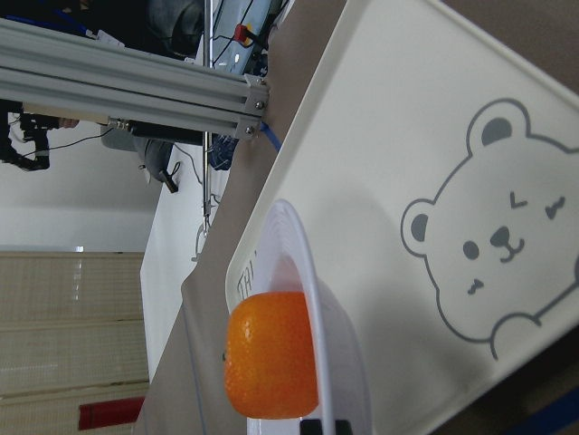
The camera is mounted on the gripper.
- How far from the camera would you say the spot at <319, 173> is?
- Approximately 36.1 centimeters
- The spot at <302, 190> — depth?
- Approximately 38.5 centimeters
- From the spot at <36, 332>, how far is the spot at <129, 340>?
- Approximately 40.4 centimeters
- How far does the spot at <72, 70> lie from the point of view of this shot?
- Approximately 37.7 centimeters
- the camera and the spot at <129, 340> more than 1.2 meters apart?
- Yep
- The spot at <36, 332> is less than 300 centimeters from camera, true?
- Yep
